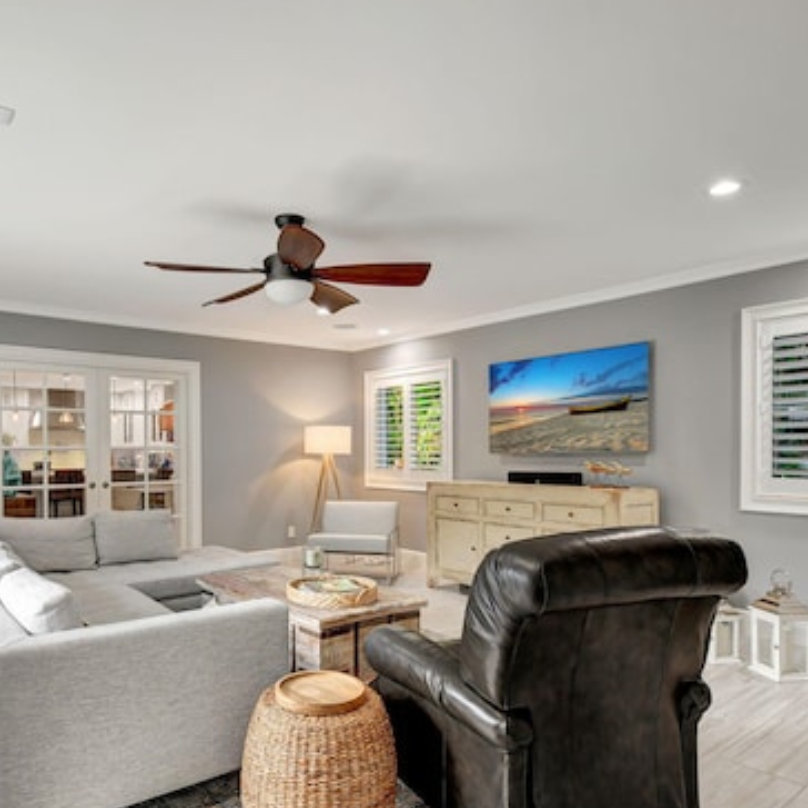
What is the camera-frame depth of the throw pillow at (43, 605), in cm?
214.3
